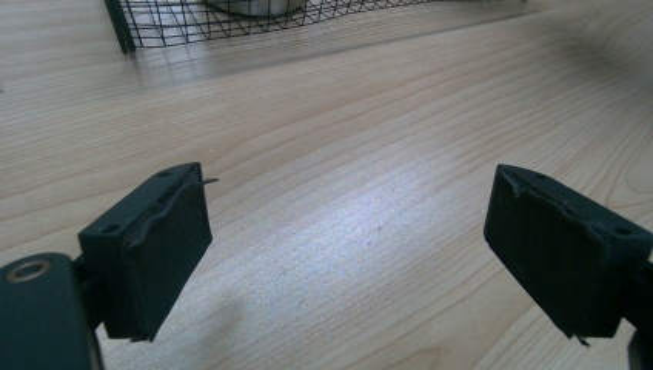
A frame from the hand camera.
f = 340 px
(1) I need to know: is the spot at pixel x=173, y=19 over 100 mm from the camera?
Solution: Yes.
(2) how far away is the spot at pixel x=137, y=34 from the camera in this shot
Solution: It's 206 mm away.
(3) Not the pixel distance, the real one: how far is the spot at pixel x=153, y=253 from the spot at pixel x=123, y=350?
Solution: ~69 mm
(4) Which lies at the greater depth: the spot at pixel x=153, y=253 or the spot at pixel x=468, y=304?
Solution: The spot at pixel x=468, y=304 is deeper.
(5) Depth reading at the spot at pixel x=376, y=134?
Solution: Maybe 194 mm.
